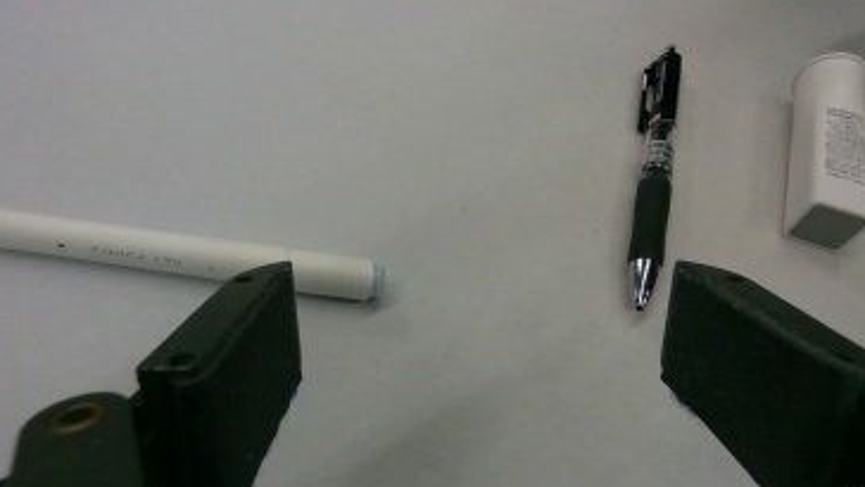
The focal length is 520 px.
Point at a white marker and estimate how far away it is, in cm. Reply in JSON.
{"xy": [162, 255], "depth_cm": 15.6}
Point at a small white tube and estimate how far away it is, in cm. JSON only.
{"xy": [832, 150], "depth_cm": 18.3}
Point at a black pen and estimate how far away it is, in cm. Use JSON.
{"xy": [654, 191], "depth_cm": 18.1}
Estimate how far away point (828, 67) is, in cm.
20.9
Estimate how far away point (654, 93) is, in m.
0.219
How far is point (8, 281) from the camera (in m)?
0.158
